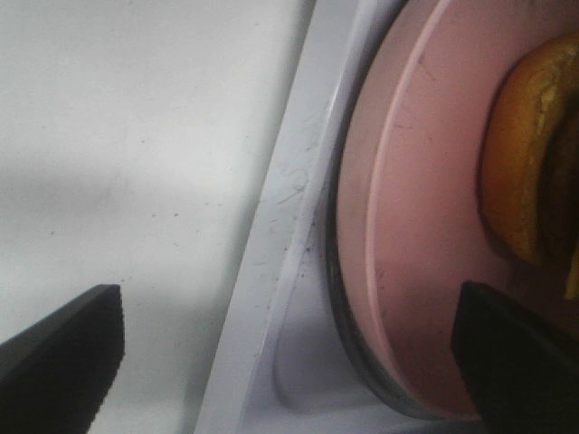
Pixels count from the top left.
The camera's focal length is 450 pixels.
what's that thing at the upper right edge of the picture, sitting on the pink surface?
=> a burger in a bun
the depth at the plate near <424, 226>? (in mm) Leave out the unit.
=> 200
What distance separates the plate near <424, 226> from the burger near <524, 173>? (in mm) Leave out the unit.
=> 46
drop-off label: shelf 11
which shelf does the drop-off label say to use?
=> shelf 11
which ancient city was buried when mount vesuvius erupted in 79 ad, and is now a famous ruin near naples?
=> pompeii
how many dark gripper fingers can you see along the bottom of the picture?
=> there are two gripper fingers.
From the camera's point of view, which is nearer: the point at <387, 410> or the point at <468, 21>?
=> point at <468, 21>
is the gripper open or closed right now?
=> the gripper is open.
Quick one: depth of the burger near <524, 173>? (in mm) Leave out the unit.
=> 192
